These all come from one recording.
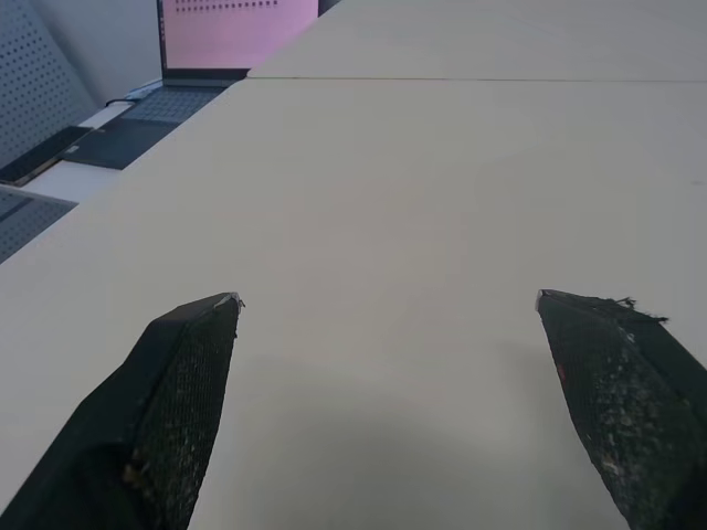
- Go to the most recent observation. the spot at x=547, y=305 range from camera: 9.8 cm
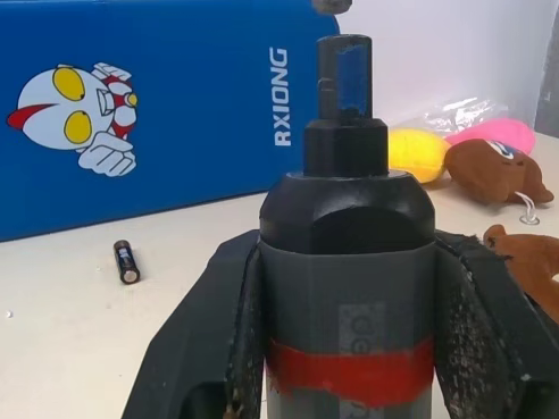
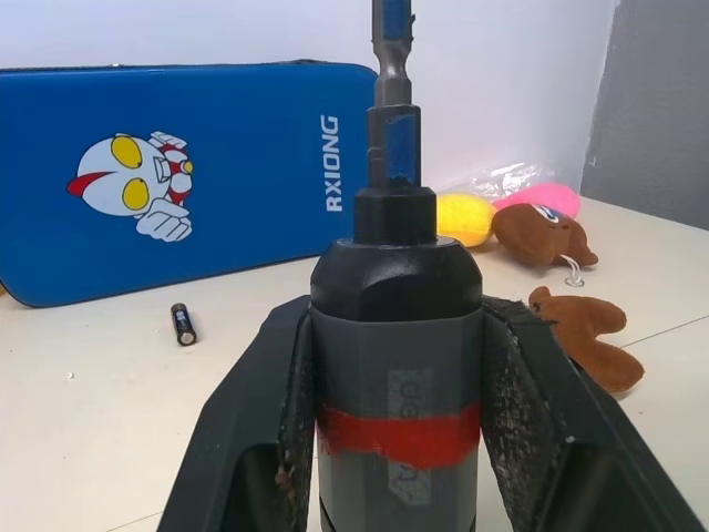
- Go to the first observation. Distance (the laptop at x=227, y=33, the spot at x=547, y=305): 81.8 cm
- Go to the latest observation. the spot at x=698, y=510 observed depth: 19.5 cm
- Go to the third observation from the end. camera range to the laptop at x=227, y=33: 75.4 cm
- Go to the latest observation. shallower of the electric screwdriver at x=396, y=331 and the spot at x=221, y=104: The electric screwdriver at x=396, y=331
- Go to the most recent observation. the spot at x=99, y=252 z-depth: 38.2 cm
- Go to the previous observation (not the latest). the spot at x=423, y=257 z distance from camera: 8.0 cm
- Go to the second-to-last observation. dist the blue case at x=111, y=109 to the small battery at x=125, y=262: 14.0 cm
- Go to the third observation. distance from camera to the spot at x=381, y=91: 8.4 cm
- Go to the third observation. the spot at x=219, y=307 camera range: 38.1 cm
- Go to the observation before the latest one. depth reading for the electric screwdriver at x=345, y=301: 7.8 cm
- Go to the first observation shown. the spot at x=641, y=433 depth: 6.5 cm
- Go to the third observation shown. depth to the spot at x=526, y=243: 43.1 cm
